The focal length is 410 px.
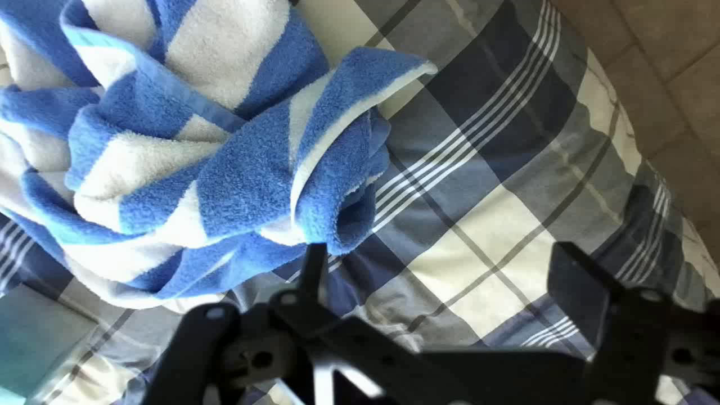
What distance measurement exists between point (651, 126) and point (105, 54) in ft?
3.691

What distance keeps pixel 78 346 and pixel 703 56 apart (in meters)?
1.310

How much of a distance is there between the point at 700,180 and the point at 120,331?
4.256 ft

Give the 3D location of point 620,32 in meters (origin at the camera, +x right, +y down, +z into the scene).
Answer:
(0.578, -0.387, 0.928)

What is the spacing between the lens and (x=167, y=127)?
1.088ft

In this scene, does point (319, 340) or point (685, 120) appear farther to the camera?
point (685, 120)

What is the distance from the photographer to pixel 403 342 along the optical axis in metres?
0.556

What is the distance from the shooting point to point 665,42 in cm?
93.0

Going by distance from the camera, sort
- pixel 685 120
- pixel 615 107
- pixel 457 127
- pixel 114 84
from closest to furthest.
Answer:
pixel 114 84
pixel 457 127
pixel 615 107
pixel 685 120

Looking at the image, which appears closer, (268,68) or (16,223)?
(268,68)

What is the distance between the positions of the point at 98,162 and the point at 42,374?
0.313 m

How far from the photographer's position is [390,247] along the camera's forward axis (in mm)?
512

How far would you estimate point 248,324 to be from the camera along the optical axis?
0.112 m

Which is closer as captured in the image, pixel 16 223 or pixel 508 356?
pixel 508 356

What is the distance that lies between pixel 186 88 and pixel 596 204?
47.3cm

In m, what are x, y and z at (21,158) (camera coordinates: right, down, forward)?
(-0.347, -0.048, 0.420)

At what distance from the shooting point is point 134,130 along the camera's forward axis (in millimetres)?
330

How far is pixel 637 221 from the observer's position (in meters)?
0.527

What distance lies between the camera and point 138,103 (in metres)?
0.325

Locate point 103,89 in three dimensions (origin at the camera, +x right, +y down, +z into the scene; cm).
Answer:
(-24.6, -11.0, 39.0)

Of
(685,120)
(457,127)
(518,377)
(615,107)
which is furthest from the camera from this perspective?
(685,120)

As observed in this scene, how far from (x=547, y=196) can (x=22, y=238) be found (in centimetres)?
63.7

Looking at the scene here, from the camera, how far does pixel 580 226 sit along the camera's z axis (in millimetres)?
508
